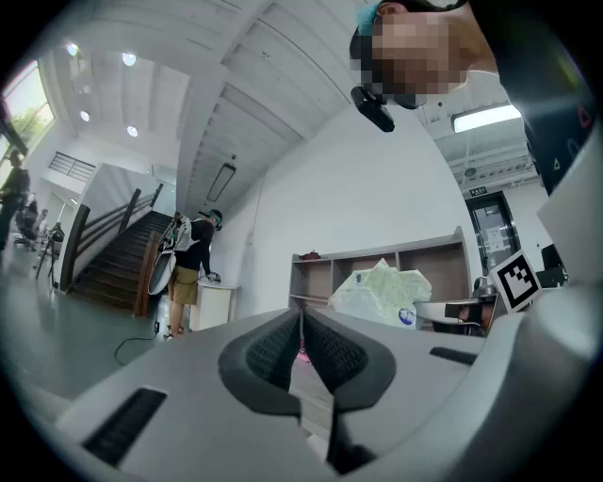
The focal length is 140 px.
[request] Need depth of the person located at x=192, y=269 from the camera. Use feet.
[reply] Close to 4.7ft.
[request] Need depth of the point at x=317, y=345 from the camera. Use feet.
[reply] Close to 0.3ft.
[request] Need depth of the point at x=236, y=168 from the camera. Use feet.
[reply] Close to 7.6ft.
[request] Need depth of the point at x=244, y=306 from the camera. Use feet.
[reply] Close to 5.4ft.
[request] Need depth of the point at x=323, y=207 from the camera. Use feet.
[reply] Close to 3.5ft.
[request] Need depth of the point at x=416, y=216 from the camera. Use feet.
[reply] Close to 1.9ft.
